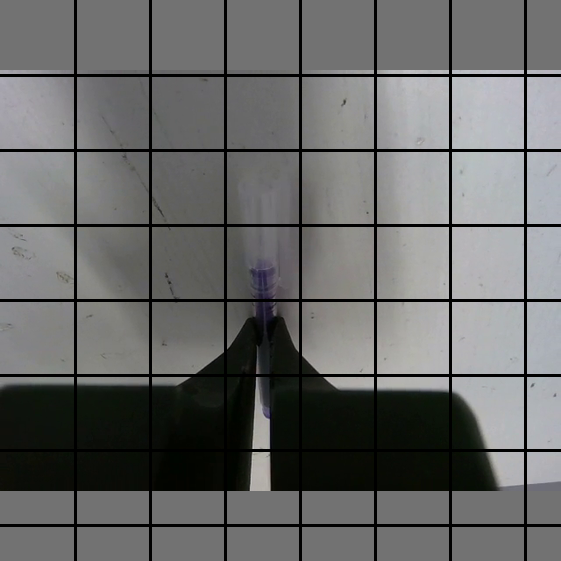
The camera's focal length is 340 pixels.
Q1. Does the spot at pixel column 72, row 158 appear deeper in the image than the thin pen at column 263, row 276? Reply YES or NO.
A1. NO

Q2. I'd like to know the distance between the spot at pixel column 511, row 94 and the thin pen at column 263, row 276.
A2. about 9.0 cm

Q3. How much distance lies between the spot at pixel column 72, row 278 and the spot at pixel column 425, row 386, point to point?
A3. about 17.8 cm

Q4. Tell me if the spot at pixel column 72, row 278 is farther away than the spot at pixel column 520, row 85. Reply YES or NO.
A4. YES

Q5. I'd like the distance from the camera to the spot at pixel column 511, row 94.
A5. about 8.7 cm

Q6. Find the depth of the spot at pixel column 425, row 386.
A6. about 18.8 cm

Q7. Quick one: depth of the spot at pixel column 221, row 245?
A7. about 11.9 cm

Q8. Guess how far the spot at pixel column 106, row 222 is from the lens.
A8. about 11.2 cm

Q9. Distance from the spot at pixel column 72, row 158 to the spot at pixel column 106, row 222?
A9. about 2.2 cm

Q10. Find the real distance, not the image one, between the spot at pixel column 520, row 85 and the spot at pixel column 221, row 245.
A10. about 9.5 cm

